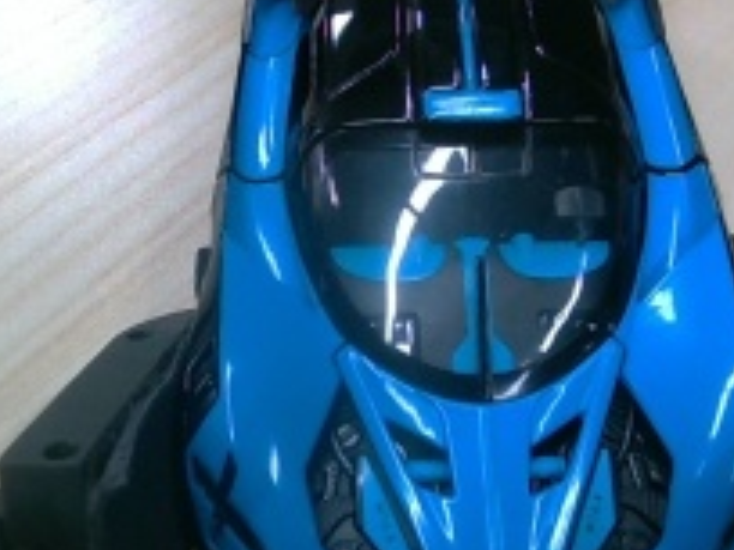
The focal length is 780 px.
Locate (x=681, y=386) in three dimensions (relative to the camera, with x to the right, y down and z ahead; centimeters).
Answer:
(3.1, 1.1, 7.5)

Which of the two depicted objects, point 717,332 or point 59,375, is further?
point 59,375

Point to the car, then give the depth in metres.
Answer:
[476,328], 0.076 metres

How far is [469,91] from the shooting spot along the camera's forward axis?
8.4 cm

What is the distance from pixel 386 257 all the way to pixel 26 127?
0.090 metres

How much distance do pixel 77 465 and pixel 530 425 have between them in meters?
0.040

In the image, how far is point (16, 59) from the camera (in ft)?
0.490

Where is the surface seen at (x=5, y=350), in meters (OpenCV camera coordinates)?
(-0.053, 0.011, 0.115)

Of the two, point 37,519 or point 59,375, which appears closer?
point 37,519

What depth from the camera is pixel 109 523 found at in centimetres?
6.3

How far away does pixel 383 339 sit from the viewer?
76mm

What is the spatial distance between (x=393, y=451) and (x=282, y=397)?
1.2 cm

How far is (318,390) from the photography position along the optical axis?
75 millimetres

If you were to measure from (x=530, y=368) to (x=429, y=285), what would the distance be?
1.3cm

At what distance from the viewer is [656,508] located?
0.071m

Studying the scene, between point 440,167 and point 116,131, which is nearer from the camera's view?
point 440,167

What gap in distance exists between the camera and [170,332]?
3.41 inches

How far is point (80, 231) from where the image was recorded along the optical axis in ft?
0.416
